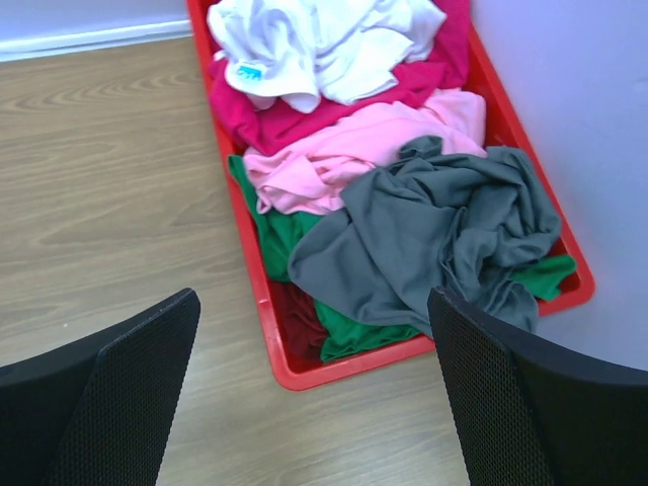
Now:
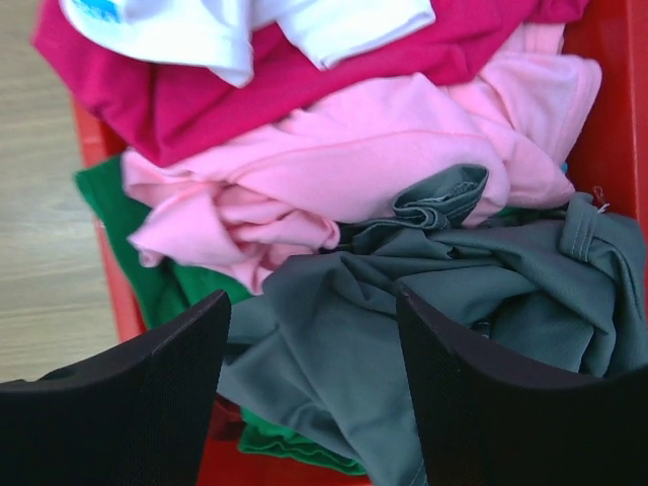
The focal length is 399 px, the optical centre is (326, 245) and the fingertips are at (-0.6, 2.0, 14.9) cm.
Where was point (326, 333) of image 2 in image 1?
[378, 216]
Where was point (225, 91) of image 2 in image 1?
[300, 118]
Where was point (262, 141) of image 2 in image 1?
[326, 131]
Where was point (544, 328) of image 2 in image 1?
[491, 193]
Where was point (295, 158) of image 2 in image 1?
[345, 135]
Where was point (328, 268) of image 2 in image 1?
[374, 177]
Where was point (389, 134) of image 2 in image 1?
[389, 120]
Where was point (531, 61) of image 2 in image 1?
[449, 96]
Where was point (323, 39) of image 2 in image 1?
[346, 93]
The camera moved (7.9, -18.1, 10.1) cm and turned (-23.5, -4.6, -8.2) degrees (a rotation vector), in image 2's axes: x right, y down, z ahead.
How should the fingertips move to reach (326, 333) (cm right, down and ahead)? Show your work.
In image 1: (378, 216)
Lens distortion: small
Corrected for the turn = (378, 216) rotated by (23.5, 4.6, 8.2) degrees = (437, 46)
Parallax in y = 46 − 333 = -287 px
Pixels from centre = 46 − 245 = -199 px
Depth = (focal length × move down − pixels from centre × move ahead) ÷ parallax = (399 × (-18.1) − (-199) × 10.1) ÷ (-287) = (-7221.9 − (-2009.9)) ÷ (-287) = -5212 ÷ (-287) = 18.2 cm
Right of the camera = (x − centre x) × depth ÷ focal length = (326 − 326) × 18.2 ÷ 399 = 0.0 cm
Down from the camera = (y − centre y) × depth ÷ focal length = (333 − 245) × 18.2 ÷ 399 = 4.0 cm
Offset = (right, down, depth) − fingertips = (0.0, 4.0, 18.2) − (-0.6, 2.0, 14.9) = (0.6, 2.0, 3.3) cm
Would closing now pinch that exact spot? no
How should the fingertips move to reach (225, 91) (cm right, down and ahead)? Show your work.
In image 1: (300, 118)
Lens distortion: small
Corrected for the turn = (300, 118) rotated by (23.5, 4.6, 8.2) degrees = (367, -104)
Parallax in y = -104 − 91 = -195 px
Pixels from centre = -104 − 245 = -349 px
Depth = (focal length × move down − pixels from centre × move ahead) ÷ parallax = (399 × (-18.1) − (-349) × 10.1) ÷ (-195) = (-7221.9 − (-3524.9)) ÷ (-195) = -3697 ÷ (-195) = 19.0 cm
Right of the camera = (x − centre x) × depth ÷ focal length = (225 − 326) × 19.0 ÷ 399 = -4.8 cm
Down from the camera = (y − centre y) × depth ÷ focal length = (91 − 245) × 19.0 ÷ 399 = -7.3 cm
Offset = (right, down, depth) − fingertips = (-4.8, -7.3, 19.0) − (-0.6, 2.0, 14.9) = (-4.2, -9.3, 4.1) cm
Would closing now pinch that exact spot? no
